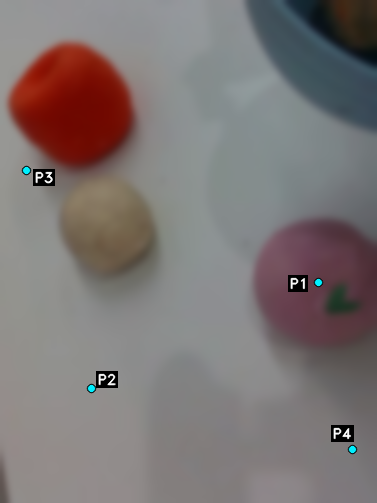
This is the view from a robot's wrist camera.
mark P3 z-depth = 389 mm.
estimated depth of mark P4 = 231 mm.
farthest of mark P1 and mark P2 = Mark P2.
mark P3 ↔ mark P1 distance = 265 mm.
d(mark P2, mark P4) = 152 mm.
